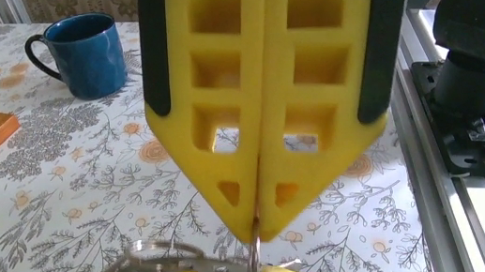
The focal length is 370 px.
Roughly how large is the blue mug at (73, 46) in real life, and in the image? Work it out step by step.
Real size ≈ 11.3 cm
Opposite edges: (64, 18), (91, 99)
Size in pixels = √((91 - 64)² + (99 - 18)²) = 85 px
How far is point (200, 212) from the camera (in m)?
0.331
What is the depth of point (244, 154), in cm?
8.0
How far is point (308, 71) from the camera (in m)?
0.081
